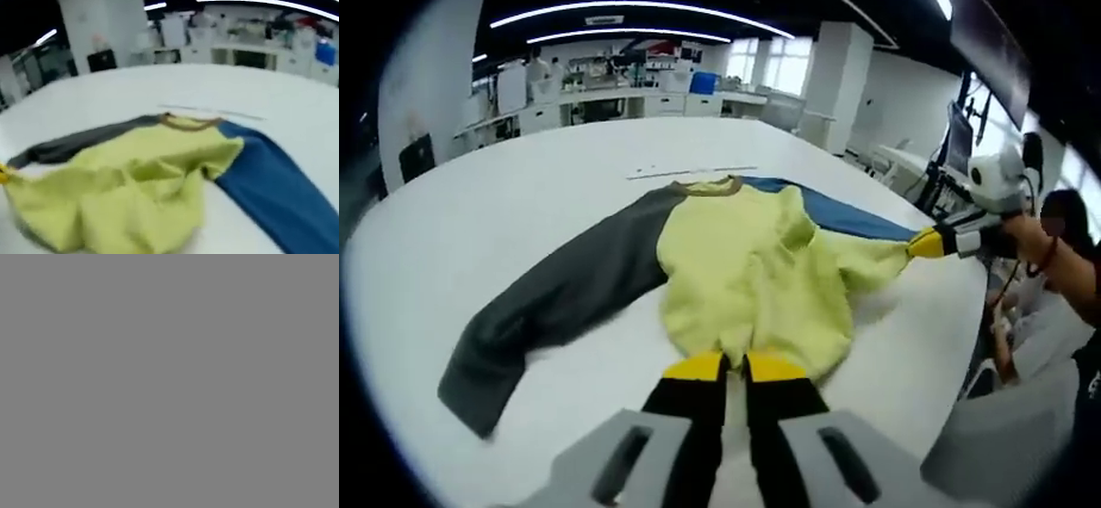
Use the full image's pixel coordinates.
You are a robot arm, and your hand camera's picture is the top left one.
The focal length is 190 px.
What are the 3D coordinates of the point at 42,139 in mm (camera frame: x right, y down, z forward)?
(-367, 19, 470)

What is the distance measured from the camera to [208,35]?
2208 mm

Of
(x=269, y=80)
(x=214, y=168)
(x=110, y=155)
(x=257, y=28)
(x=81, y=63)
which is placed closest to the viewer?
(x=214, y=168)

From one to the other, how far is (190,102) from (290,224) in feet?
1.323

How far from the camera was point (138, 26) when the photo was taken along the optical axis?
9.758ft

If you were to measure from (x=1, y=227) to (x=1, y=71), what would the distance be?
18.944ft

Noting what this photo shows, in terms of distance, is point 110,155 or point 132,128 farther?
point 132,128

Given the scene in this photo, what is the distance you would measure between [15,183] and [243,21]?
590.7cm

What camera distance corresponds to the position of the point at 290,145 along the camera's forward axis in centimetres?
31.1

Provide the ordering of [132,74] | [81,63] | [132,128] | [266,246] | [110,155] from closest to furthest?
1. [266,246]
2. [110,155]
3. [132,128]
4. [132,74]
5. [81,63]

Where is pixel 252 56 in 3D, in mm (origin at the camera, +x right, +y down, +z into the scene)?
(1344, -1218, 2772)

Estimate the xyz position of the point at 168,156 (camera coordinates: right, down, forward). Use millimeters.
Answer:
(-1, 42, 262)

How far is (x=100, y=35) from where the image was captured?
100.05 inches

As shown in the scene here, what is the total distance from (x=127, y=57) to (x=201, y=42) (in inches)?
46.88

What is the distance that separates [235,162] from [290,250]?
15.4 centimetres

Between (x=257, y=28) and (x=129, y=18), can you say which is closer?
(x=129, y=18)

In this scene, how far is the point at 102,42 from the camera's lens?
2.579 metres

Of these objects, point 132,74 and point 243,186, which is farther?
point 132,74

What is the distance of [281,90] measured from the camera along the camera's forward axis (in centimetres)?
59.5

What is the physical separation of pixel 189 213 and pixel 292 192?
5.96 inches

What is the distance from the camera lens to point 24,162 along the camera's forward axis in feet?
1.222

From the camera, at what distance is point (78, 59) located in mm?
2889

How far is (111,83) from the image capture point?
0.914 meters
